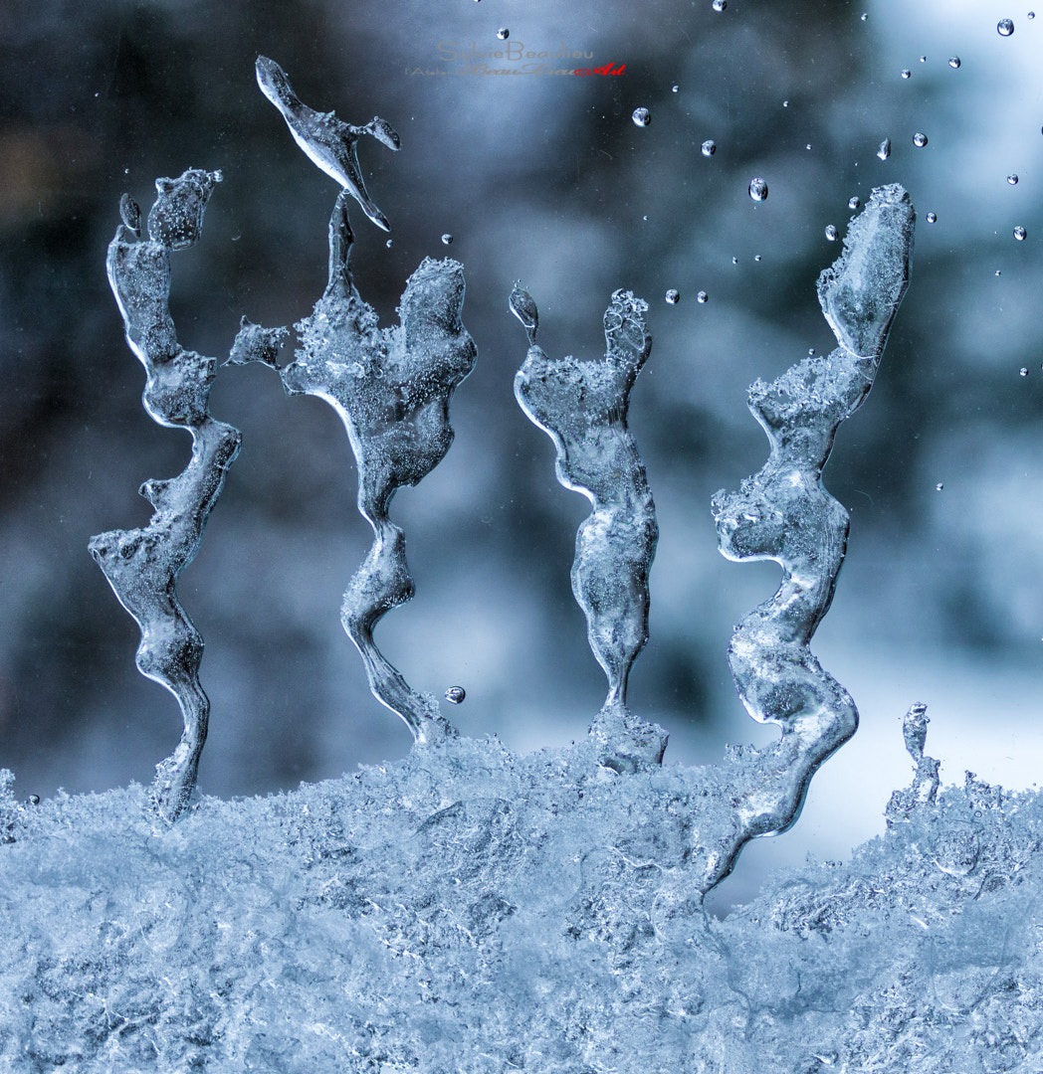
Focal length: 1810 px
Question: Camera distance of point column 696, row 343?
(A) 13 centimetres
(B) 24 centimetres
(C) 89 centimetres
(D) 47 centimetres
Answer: (B) 24 centimetres

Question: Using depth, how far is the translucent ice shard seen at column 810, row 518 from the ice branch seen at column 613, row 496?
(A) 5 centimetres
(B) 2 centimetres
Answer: (B) 2 centimetres

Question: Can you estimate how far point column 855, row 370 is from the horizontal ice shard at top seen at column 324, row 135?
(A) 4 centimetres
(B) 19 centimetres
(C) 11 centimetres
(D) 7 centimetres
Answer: (D) 7 centimetres

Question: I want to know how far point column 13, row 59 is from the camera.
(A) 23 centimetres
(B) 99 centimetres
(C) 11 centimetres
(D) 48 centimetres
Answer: (A) 23 centimetres

